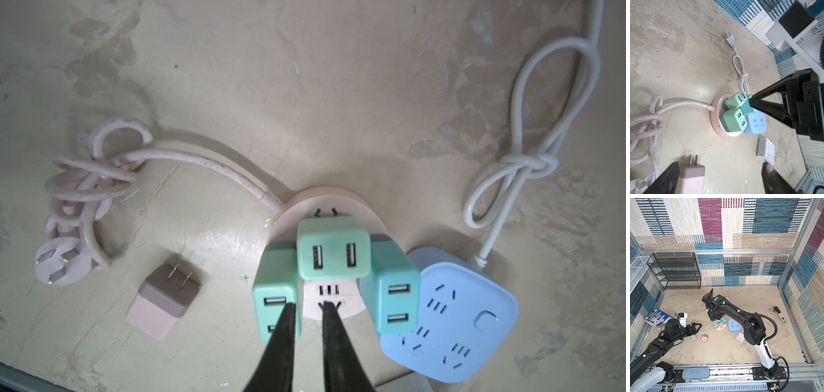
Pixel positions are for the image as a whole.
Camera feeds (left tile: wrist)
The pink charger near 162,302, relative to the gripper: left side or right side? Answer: left
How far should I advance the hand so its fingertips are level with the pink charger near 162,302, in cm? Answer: 6.3 cm
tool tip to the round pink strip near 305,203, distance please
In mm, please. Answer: 78 mm
